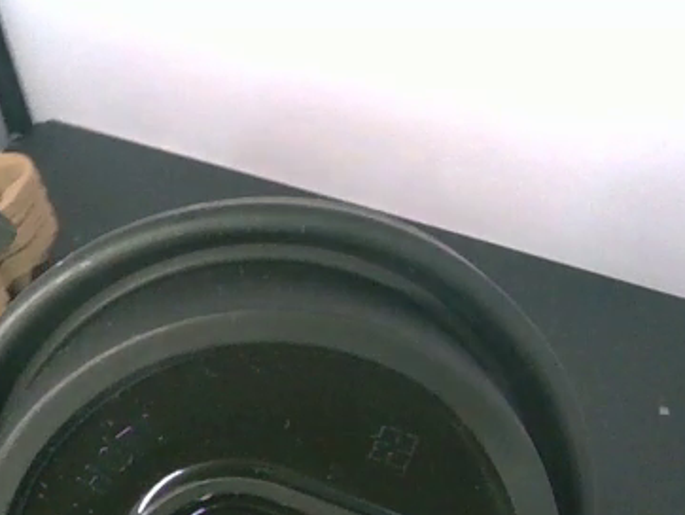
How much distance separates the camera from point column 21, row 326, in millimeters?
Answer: Approximately 88 mm.
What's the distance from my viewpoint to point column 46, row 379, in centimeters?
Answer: About 7.8 cm from the camera.
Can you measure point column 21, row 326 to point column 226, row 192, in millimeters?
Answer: Close to 787 mm.
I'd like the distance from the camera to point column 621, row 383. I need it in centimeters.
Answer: Looks like 67.6 cm.
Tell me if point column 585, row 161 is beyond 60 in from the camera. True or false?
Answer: False.
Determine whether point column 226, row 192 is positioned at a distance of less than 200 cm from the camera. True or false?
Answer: True.
